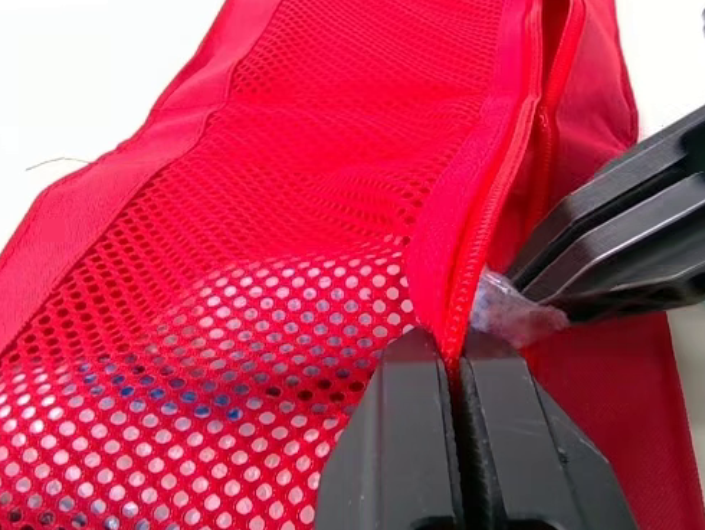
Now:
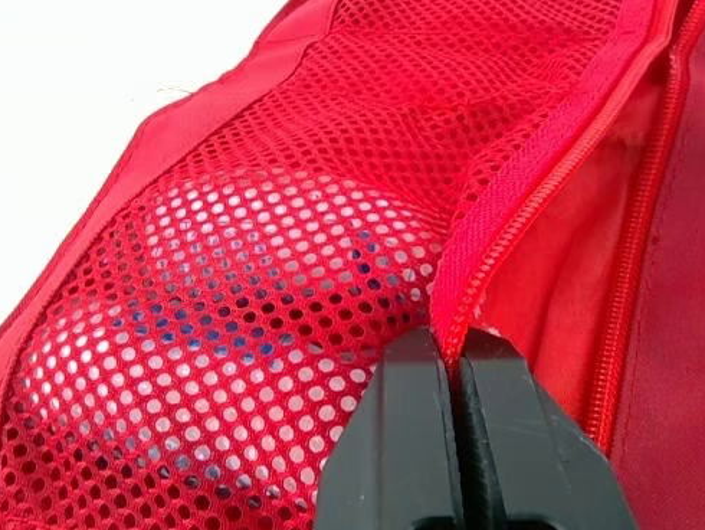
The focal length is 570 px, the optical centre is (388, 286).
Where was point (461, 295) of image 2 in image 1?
moved
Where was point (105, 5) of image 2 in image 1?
out of view
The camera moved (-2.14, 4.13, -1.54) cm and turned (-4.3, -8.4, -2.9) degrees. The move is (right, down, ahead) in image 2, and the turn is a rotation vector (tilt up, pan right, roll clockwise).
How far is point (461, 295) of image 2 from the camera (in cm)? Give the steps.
In image 1: it moved, so can't triangulate
Depth by eye ≈ 8.9 cm
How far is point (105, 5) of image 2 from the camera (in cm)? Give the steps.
In image 1: out of view, so can't triangulate
Depth by eye ≈ 25.9 cm
